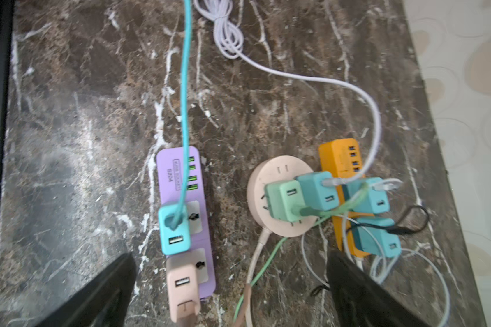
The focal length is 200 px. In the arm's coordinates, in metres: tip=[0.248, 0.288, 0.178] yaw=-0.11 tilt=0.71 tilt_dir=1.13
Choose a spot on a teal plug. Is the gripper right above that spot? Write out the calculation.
Teal plug: at (174, 228)
Spot straight below the gripper: (197, 221)
Error right in the picture ≈ -0.025 m
Error up in the picture ≈ 0.002 m
Picture right, in the arm's axes = (cos(yaw), sin(yaw)) = (cos(-0.11), sin(-0.11)) = (0.994, -0.110)
Picture up, in the arm's axes = (-sin(yaw), cos(yaw)) = (0.110, 0.994)
Move = error right × picture right + error up × picture up = -0.025 × (0.994, -0.110) + 0.002 × (0.110, 0.994) = (-0.025, 0.005) m
New position = tip + move = (0.248, 0.288) + (-0.025, 0.005) = (0.223, 0.293) m
Length of the move = √((-0.025)² + 0.005²) = 0.025 m
Lined up (within 0.02 m)? 0.025 ≥ 0.02, so no
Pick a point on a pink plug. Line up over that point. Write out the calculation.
Pink plug: at (182, 285)
Spot straight below the gripper: (197, 221)
Error right in the picture ≈ -0.016 m
Error up in the picture ≈ -0.043 m
Picture right, in the arm's axes = (cos(yaw), sin(yaw)) = (cos(-0.11), sin(-0.11)) = (0.994, -0.110)
Picture up, in the arm's axes = (-sin(yaw), cos(yaw)) = (0.110, 0.994)
Move = error right × picture right + error up × picture up = -0.016 × (0.994, -0.110) + (-0.043) × (0.110, 0.994) = (-0.021, -0.041) m
New position = tip + move = (0.248, 0.288) + (-0.021, -0.041) = (0.227, 0.247) m
Length of the move = √((-0.021)² + (-0.041)²) = 0.046 m
Lined up already (within 0.02 m)? 0.046 ≥ 0.02, so no
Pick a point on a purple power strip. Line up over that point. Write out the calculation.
Purple power strip: at (170, 159)
Spot straight below the gripper: (197, 221)
Error right in the picture ≈ -0.032 m
Error up in the picture ≈ 0.066 m
Picture right, in the arm's axes = (cos(yaw), sin(yaw)) = (cos(-0.11), sin(-0.11)) = (0.994, -0.110)
Picture up, in the arm's axes = (-sin(yaw), cos(yaw)) = (0.110, 0.994)
Move = error right × picture right + error up × picture up = -0.032 × (0.994, -0.110) + 0.066 × (0.110, 0.994) = (-0.025, 0.069) m
New position = tip + move = (0.248, 0.288) + (-0.025, 0.069) = (0.223, 0.357) m
Length of the move = √((-0.025)² + 0.069²) = 0.073 m
Lined up already (within 0.02 m)? 0.073 ≥ 0.02, so no
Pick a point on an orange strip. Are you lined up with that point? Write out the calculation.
Orange strip: at (341, 159)
Spot straight below the gripper: (197, 221)
Error right in the picture ≈ 0.212 m
Error up in the picture ≈ 0.075 m
Picture right, in the arm's axes = (cos(yaw), sin(yaw)) = (cos(-0.11), sin(-0.11)) = (0.994, -0.110)
Picture up, in the arm's axes = (-sin(yaw), cos(yaw)) = (0.110, 0.994)
Move = error right × picture right + error up × picture up = 0.212 × (0.994, -0.110) + 0.075 × (0.110, 0.994) = (0.219, 0.051) m
New position = tip + move = (0.248, 0.288) + (0.219, 0.051) = (0.467, 0.339) m
Length of the move = √(0.219² + 0.051²) = 0.225 m
Lined up (within 0.02 m)? 0.225 ≥ 0.02, so no
